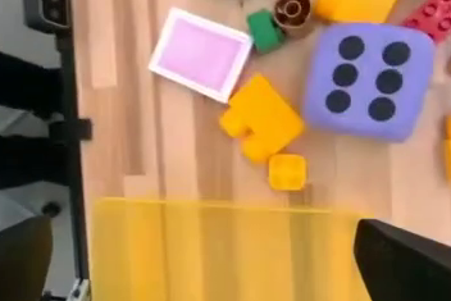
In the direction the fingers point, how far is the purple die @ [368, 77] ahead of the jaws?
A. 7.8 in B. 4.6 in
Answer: A
